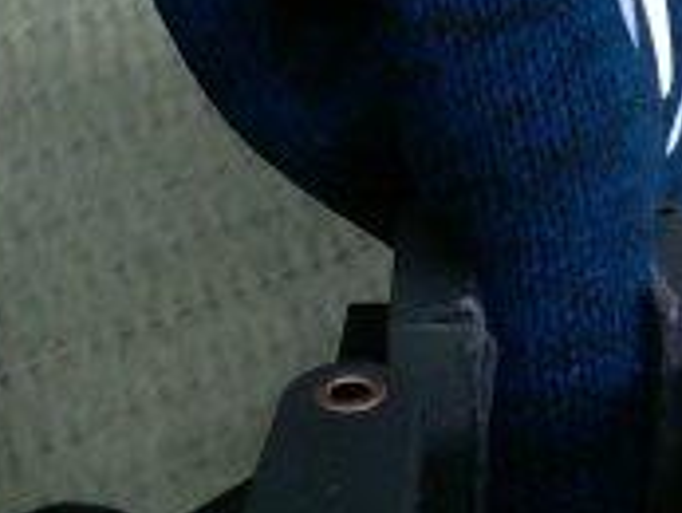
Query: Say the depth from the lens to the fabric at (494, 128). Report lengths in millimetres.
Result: 82 millimetres
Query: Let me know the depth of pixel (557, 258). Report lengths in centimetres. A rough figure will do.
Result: 8 centimetres
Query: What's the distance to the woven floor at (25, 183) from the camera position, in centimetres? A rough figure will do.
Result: 34 centimetres
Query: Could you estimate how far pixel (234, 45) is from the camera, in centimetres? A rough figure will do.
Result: 10 centimetres
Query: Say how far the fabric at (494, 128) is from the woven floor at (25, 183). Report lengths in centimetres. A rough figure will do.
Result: 29 centimetres
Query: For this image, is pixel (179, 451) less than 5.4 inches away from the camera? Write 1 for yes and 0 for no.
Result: 0
